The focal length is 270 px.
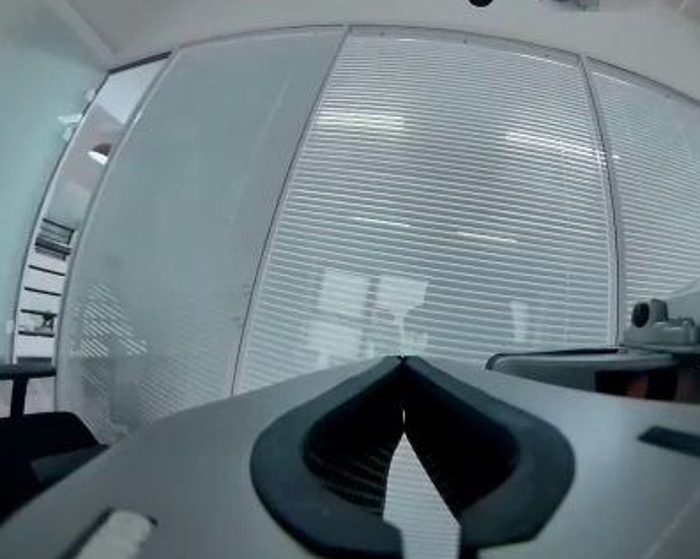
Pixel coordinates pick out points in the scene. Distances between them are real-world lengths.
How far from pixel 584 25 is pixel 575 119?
559 millimetres

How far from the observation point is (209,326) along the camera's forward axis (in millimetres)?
852

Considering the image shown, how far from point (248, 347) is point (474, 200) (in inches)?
32.04

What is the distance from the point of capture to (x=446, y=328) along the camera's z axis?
2.271 ft

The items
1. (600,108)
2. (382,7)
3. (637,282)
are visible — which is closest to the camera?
(637,282)

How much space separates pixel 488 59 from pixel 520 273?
0.896 m

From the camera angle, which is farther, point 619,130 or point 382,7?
point 382,7

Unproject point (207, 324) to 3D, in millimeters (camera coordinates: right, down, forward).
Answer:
(-463, 156, 854)

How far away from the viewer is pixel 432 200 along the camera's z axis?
2.444 ft

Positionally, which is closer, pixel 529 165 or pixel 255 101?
pixel 529 165

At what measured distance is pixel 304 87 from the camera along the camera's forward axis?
3.011 ft

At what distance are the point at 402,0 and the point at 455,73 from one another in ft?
1.591

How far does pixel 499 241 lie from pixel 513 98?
584 mm

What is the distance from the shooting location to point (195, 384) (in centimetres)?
83.8

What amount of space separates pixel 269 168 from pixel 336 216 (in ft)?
1.071

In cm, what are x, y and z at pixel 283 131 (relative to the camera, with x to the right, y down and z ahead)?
(-26.5, -54.0, 90.1)

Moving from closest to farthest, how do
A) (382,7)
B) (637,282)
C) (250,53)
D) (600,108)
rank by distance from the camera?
(637,282) → (600,108) → (382,7) → (250,53)

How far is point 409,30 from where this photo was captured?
2.815ft

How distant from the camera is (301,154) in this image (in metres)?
0.869

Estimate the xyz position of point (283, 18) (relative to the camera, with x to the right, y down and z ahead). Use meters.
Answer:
(-0.408, -1.310, 0.985)

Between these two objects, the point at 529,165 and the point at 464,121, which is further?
the point at 464,121

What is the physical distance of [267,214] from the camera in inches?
33.90

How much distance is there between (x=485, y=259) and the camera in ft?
2.261
